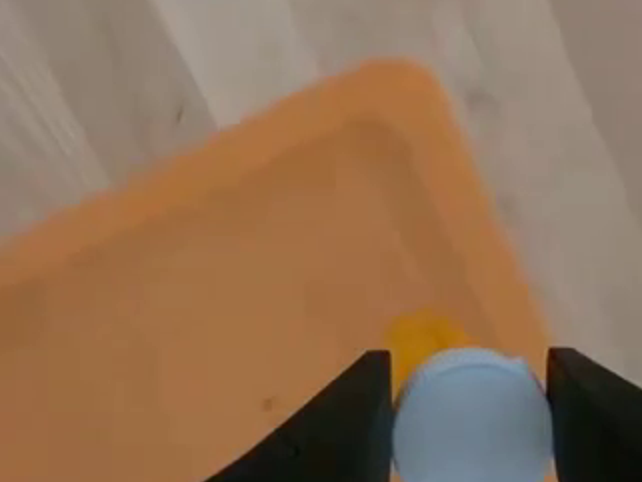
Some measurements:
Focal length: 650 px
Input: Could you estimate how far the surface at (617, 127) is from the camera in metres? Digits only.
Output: 0.256
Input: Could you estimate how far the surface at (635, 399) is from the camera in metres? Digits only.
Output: 0.079
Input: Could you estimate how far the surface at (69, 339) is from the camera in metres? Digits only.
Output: 0.273
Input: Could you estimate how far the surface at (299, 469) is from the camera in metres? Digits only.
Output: 0.065
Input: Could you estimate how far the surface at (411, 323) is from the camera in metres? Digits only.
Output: 0.267
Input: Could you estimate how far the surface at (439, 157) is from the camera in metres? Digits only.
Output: 0.260
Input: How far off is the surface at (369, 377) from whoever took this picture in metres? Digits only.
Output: 0.092
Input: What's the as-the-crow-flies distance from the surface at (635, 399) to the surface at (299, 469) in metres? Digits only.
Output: 0.045
